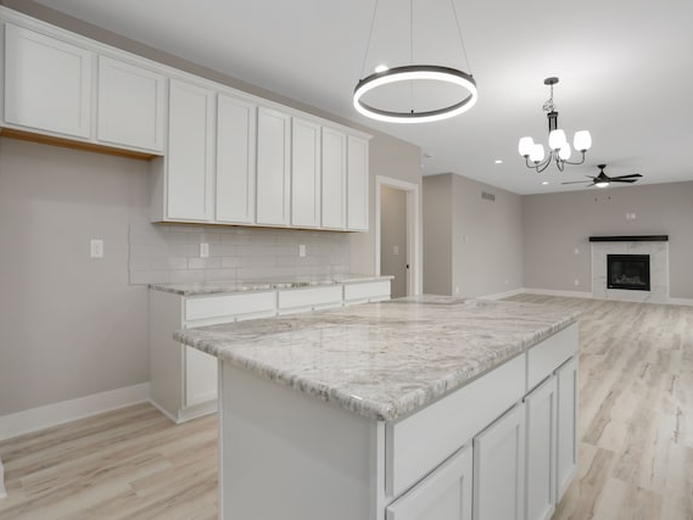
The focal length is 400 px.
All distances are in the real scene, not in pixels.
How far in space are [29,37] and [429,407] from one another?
2921 millimetres

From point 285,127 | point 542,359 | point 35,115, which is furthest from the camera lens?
point 285,127

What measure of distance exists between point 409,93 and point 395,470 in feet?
12.1

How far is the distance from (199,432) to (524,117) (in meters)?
4.51

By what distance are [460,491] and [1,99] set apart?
9.53ft

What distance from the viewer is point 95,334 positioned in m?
2.86

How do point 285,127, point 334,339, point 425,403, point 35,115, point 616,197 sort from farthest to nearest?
point 616,197 → point 285,127 → point 35,115 → point 334,339 → point 425,403

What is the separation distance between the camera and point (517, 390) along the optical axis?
4.43ft

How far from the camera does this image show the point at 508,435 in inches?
50.7

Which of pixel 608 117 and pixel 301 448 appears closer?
pixel 301 448

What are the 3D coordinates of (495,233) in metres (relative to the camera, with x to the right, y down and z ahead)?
(3.43, -0.62, 9.09)

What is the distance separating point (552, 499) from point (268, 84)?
3714mm

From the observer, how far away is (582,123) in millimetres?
4766

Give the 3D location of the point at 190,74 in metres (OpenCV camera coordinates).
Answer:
(-1.16, -1.37, 2.94)

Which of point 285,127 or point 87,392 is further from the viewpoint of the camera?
point 285,127

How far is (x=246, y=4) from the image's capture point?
2.51 m

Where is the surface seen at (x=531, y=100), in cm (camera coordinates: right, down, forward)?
(188, -162, 400)

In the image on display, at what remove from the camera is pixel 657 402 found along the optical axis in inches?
121

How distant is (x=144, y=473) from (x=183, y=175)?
77.1 inches

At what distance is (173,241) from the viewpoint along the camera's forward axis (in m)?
3.20

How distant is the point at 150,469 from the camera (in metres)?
2.15

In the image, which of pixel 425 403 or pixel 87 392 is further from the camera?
pixel 87 392

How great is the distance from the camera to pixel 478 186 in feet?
27.6
